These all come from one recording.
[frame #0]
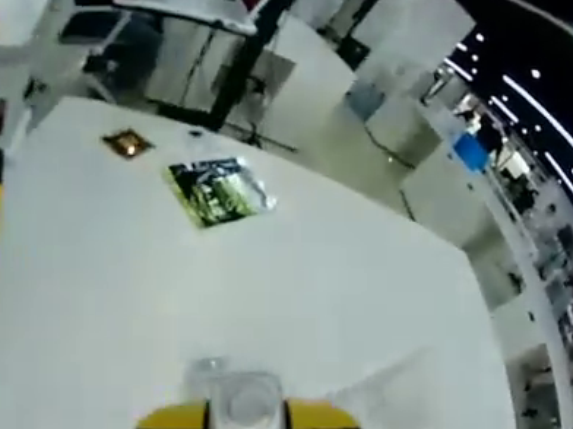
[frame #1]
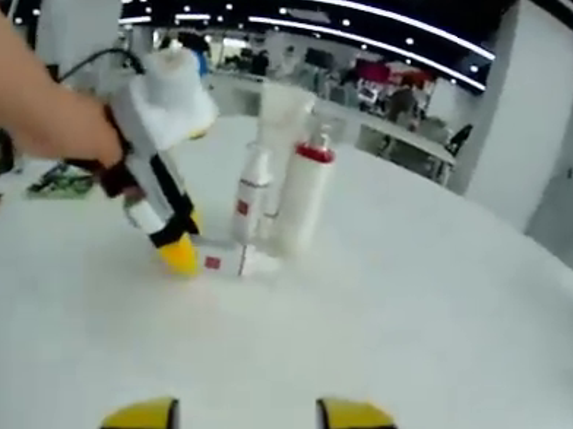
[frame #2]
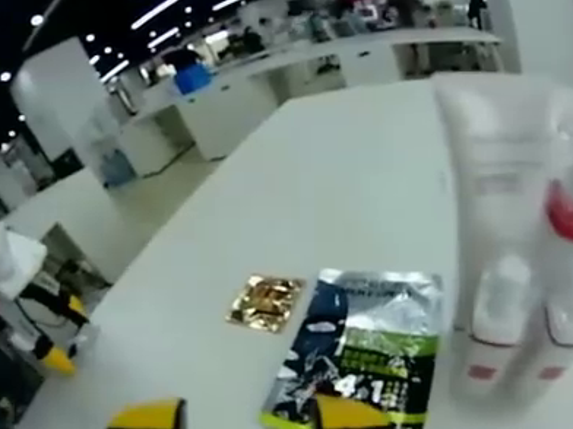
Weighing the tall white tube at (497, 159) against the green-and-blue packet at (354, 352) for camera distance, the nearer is the tall white tube.
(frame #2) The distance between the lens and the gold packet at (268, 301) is 29 centimetres.
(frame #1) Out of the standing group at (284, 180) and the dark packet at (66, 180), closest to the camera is the standing group.
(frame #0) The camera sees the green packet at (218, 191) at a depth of 43 centimetres.
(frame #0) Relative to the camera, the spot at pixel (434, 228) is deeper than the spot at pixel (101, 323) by 229 centimetres.
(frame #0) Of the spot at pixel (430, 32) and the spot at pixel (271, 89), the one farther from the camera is the spot at pixel (430, 32).
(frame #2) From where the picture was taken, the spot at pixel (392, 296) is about 25 centimetres away.
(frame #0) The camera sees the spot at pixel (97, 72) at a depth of 143 centimetres.
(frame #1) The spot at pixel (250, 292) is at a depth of 29 centimetres.
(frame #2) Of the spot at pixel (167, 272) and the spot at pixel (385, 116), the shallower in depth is the spot at pixel (167, 272).
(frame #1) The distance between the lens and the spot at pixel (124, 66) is 321 centimetres.
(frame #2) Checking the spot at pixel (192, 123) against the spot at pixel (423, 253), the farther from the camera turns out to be the spot at pixel (192, 123).
